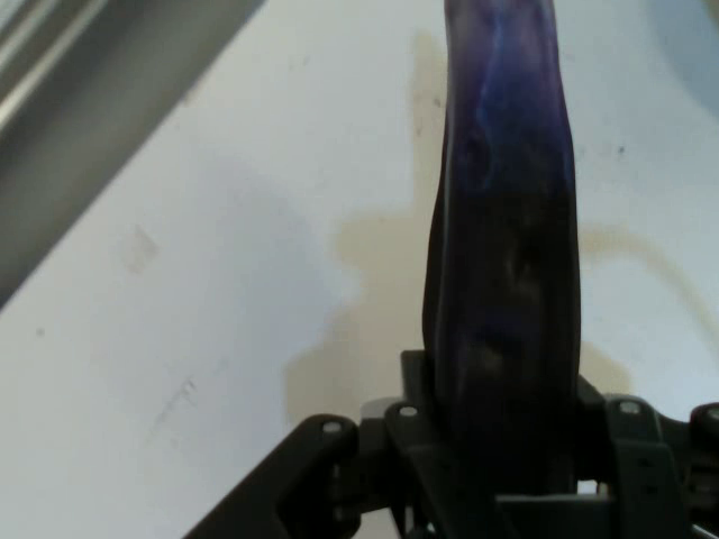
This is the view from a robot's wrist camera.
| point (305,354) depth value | 316 mm |
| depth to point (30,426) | 353 mm |
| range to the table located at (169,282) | 340 mm |
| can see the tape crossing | 0 |
